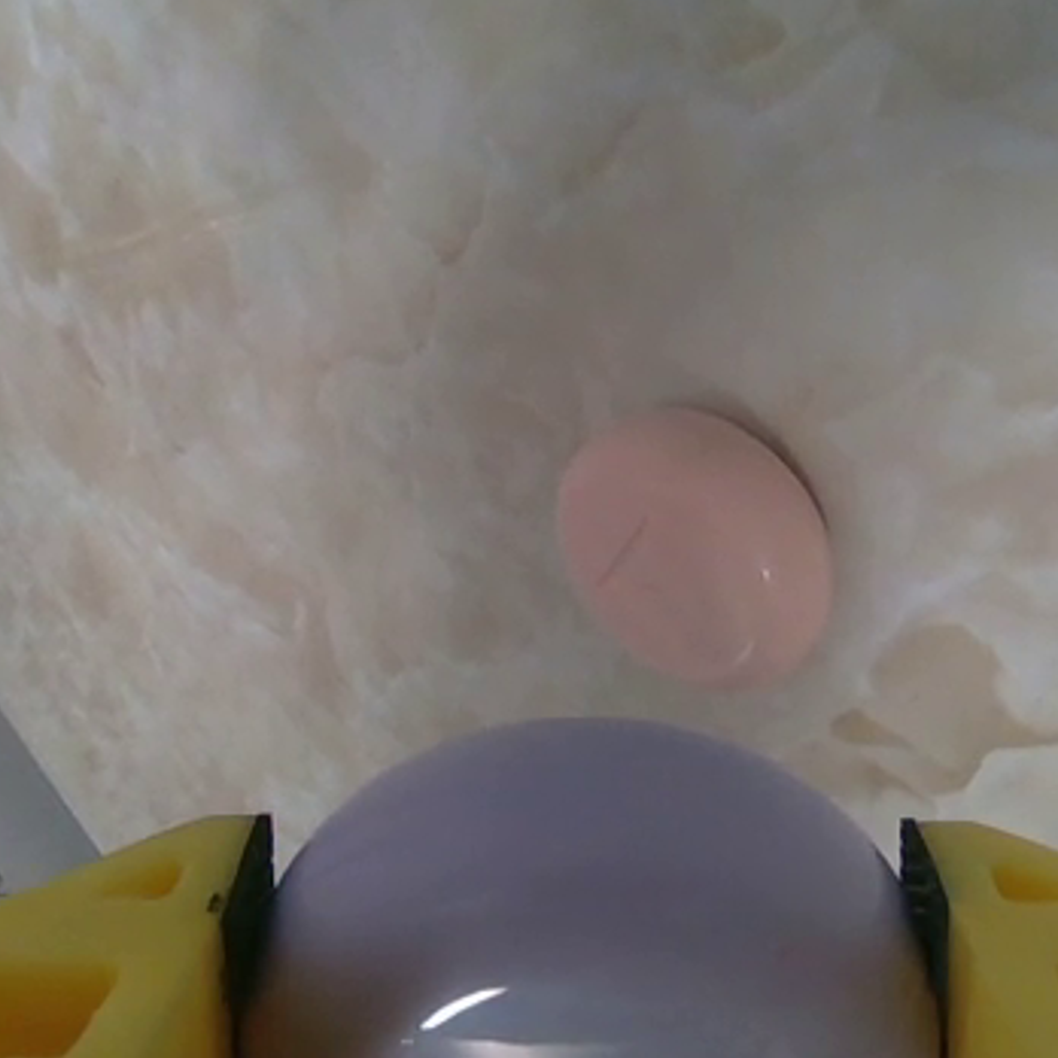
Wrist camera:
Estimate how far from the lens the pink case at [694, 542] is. 18.4 centimetres
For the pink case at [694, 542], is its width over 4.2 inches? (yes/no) No
